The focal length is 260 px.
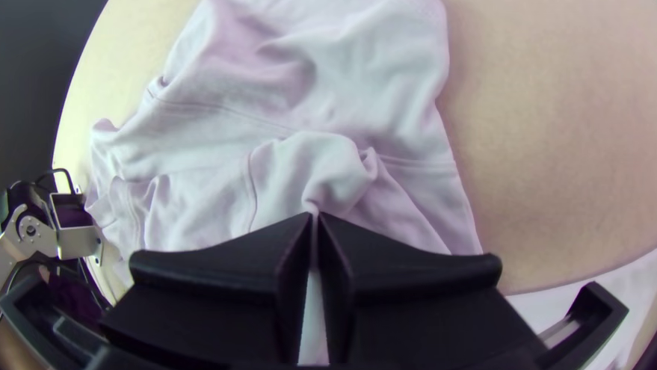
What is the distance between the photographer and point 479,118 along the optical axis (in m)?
0.114

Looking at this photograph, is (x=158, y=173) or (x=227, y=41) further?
(x=158, y=173)

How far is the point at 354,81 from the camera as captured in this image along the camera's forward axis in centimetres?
12.0

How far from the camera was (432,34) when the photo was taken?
103 mm

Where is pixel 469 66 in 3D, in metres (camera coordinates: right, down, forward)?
(0.078, -0.061, 0.113)

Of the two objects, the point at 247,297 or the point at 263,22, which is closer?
the point at 247,297

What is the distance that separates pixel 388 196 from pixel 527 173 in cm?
8.0

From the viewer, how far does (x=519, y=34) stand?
101mm

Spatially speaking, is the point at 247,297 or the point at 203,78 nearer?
the point at 247,297

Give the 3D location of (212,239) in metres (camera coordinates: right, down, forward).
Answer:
(-0.070, 0.035, 0.145)

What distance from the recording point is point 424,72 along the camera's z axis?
0.107 m

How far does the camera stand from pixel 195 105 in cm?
13.8

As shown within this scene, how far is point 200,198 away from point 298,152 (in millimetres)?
73

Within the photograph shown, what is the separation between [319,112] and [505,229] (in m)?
0.118

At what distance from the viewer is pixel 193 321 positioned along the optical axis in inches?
1.35

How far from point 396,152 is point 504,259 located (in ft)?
0.285

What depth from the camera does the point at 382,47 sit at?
0.111m

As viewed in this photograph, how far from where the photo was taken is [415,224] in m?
0.114

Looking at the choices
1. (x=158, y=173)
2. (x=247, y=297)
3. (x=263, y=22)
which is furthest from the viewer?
(x=158, y=173)

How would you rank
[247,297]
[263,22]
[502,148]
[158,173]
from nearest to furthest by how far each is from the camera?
[247,297], [502,148], [263,22], [158,173]

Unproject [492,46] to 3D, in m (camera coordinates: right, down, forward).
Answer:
(0.095, -0.073, 0.107)

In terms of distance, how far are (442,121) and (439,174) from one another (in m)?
0.025

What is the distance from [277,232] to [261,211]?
5.9 centimetres
